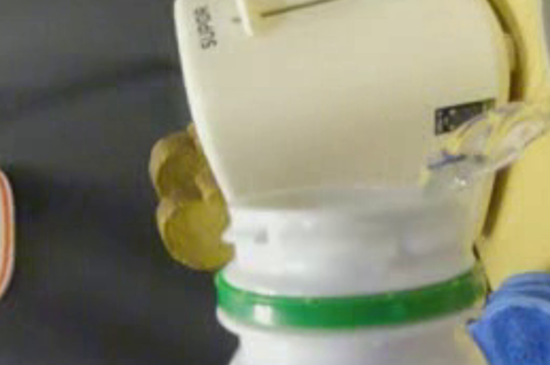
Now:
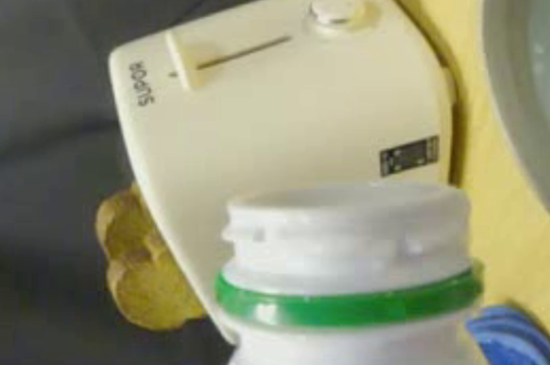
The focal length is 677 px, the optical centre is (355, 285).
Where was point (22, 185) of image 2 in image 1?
[78, 122]
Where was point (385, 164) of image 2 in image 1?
[439, 122]
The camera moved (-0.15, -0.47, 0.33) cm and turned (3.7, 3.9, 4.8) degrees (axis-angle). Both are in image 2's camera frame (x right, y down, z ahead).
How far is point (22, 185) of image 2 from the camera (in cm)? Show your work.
Same point in image 1: (78, 122)
Lens distortion: too large to triangulate
Estimated depth ≈ 57.6 cm
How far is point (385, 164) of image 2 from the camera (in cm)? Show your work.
Same point in image 1: (439, 122)
Lens distortion: too large to triangulate
Estimated depth ≈ 33.7 cm
